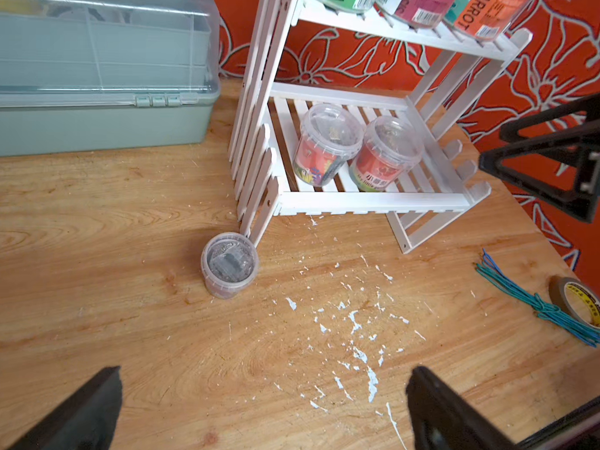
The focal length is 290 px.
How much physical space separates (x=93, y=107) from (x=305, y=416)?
17.58 inches

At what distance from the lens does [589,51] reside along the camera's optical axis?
67.1 centimetres

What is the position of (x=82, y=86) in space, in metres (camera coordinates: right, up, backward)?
(-0.268, 0.160, -0.318)

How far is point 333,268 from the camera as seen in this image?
1.531ft

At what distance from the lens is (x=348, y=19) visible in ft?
0.891

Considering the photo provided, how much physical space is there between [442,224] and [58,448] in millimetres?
491

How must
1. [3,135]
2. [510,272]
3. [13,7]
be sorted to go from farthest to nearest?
[510,272] > [3,135] > [13,7]

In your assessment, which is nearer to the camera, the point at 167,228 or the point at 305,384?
the point at 305,384

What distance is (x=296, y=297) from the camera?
1.372ft

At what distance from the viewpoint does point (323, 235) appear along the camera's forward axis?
0.491m

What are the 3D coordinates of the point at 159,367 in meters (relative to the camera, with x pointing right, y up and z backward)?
(-0.161, -0.152, -0.314)

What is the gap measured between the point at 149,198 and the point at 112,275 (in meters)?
0.120

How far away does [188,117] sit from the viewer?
42.1 cm

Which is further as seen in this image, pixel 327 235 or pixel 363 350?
pixel 327 235

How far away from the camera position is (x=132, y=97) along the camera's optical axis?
345mm

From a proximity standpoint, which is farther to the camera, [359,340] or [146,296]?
[359,340]

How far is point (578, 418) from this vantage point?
0.492 meters

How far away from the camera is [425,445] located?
0.087 m

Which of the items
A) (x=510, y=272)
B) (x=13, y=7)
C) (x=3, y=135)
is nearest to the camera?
(x=13, y=7)

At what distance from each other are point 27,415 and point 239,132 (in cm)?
41.3

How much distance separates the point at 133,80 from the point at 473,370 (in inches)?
23.86

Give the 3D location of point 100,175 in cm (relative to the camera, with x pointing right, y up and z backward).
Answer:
(-30.0, 6.9, -39.4)

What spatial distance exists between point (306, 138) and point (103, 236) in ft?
0.957
